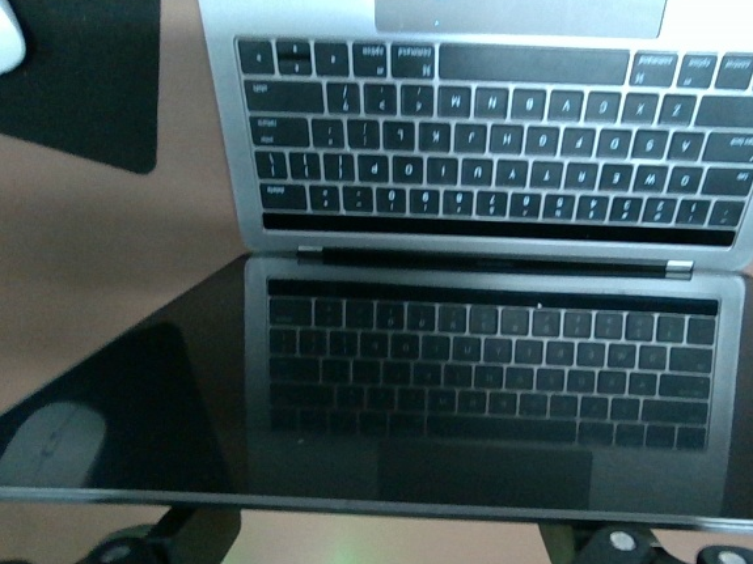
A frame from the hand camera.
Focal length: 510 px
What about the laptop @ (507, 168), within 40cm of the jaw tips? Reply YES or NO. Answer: YES
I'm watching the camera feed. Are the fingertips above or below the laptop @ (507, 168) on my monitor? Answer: below
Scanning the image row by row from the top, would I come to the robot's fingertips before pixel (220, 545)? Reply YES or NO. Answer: YES
